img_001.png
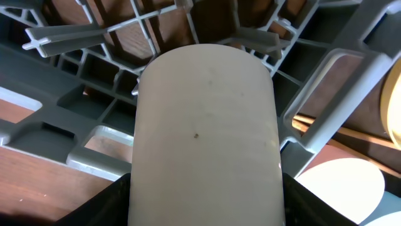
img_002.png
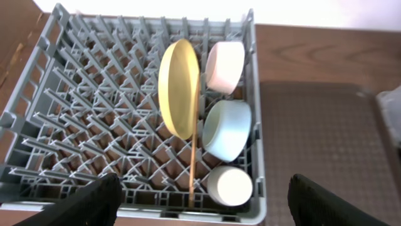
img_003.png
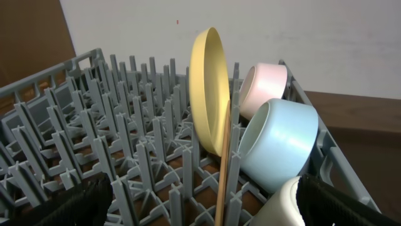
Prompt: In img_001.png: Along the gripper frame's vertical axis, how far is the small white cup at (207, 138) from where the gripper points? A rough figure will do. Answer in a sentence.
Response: Moving 35 millimetres up aligns it.

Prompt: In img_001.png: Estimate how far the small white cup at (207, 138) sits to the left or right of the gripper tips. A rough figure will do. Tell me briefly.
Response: 3 millimetres to the right.

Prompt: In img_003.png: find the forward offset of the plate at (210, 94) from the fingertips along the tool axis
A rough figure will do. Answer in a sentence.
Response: That'd be 254 millimetres.

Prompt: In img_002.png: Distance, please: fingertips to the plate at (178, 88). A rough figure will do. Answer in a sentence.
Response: I'd put it at 305 millimetres.

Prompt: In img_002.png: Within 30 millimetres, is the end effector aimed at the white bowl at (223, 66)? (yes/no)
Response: no

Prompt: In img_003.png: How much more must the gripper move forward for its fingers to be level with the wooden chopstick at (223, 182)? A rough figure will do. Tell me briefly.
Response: The wooden chopstick at (223, 182): 117 millimetres.

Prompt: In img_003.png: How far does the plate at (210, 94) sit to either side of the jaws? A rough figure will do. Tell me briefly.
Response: 14 millimetres to the right or so.

